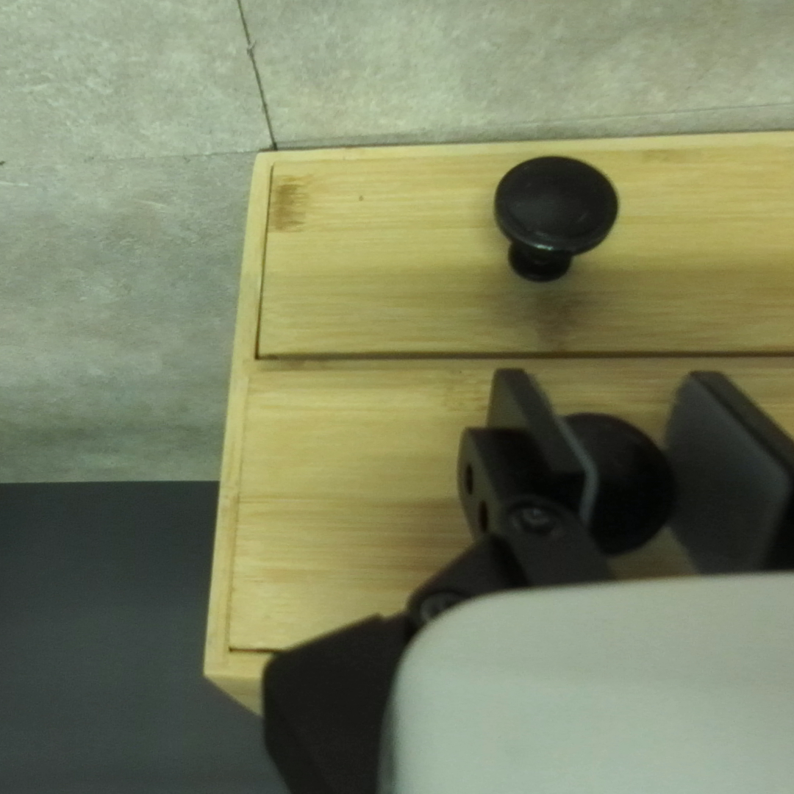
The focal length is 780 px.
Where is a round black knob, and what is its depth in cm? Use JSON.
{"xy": [556, 199], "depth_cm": 19.6}
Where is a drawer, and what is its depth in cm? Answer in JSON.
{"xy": [709, 279], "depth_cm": 20.9}
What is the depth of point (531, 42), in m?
0.213
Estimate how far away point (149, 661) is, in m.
0.548
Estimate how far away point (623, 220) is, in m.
0.220
